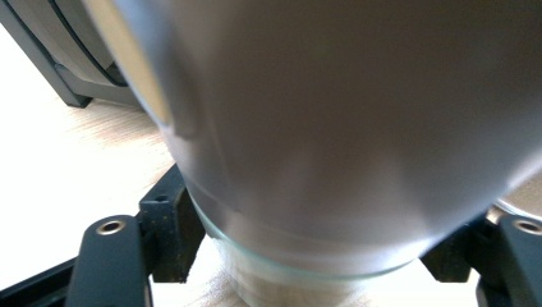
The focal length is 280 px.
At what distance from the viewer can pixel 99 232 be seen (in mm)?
65

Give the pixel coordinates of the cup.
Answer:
[332,128]

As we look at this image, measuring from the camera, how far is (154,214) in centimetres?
7.0
